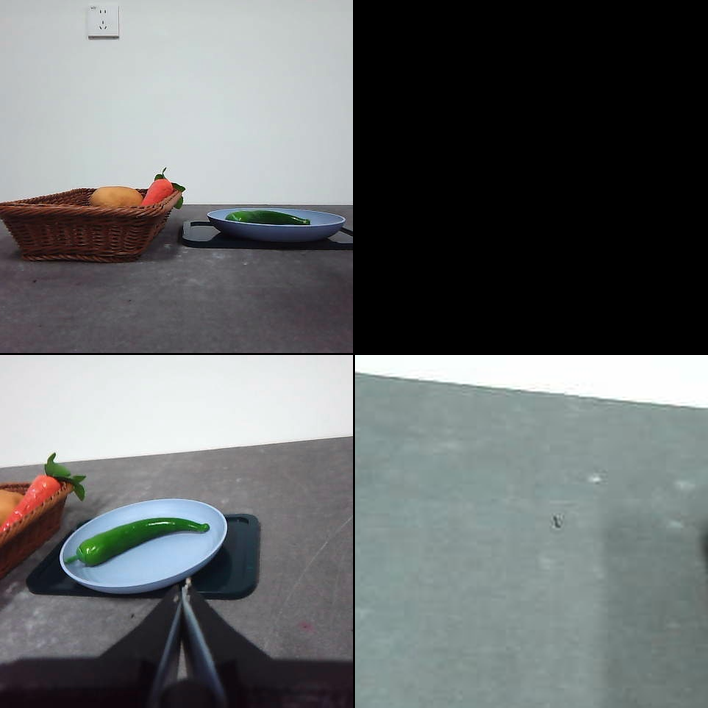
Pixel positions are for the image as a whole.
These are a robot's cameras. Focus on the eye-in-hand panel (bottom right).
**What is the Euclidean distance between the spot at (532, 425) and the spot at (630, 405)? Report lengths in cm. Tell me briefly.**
11.5 centimetres or so.

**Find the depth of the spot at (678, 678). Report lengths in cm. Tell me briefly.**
36.9 centimetres or so.

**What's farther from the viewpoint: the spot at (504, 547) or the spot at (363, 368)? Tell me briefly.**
That's the spot at (363, 368).

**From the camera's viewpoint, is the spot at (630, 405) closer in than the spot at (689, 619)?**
No

